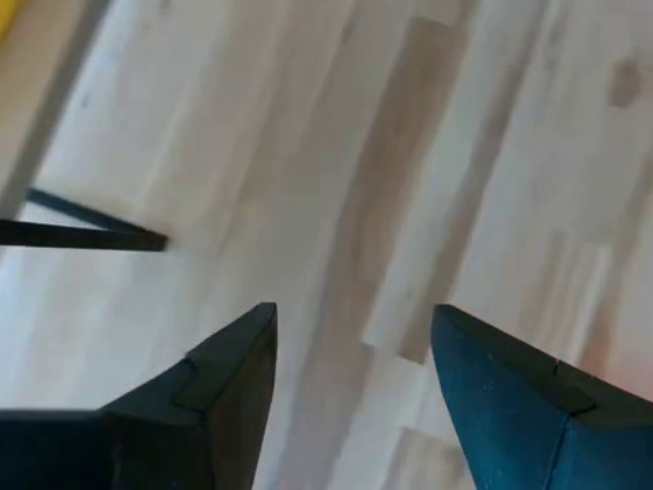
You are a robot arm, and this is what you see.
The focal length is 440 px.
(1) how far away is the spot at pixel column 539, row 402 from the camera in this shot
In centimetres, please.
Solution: 6.4
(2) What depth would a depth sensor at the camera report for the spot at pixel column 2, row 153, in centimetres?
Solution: 17.0
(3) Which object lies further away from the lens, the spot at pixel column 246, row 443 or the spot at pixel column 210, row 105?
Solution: spot at pixel column 210, row 105
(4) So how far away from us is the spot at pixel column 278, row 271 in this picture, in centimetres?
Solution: 30.5
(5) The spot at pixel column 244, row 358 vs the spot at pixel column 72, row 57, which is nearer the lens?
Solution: spot at pixel column 244, row 358
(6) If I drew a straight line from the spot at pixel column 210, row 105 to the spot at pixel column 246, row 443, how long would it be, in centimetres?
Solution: 29.2
